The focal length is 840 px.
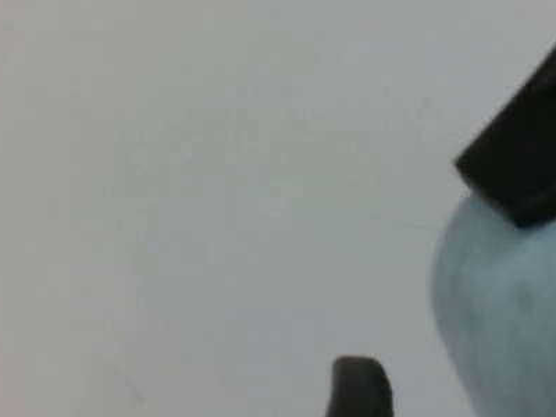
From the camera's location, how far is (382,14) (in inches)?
17.75

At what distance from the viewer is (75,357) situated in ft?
1.535

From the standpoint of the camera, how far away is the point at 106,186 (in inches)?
17.69

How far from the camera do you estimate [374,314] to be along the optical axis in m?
0.475

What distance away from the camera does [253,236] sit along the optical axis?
0.462 meters

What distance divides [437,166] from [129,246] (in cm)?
17.4

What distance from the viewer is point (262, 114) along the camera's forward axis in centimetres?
45.2

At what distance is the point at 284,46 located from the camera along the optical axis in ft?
1.469

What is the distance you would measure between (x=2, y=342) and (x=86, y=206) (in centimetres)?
8.7

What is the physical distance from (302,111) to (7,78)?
154 millimetres

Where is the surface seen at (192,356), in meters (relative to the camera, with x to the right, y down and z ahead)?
(-0.048, 0.083, 0.473)

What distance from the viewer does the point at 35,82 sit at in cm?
43.8

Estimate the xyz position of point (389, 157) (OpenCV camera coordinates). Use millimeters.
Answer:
(61, -28, 463)

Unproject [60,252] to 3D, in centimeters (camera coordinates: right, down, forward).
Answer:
(-11.7, 2.4, 45.4)

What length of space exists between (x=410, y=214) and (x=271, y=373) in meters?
0.118

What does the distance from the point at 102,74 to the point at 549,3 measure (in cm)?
24.2

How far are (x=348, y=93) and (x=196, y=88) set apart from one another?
0.081m

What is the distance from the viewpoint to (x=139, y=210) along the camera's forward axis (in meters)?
0.453
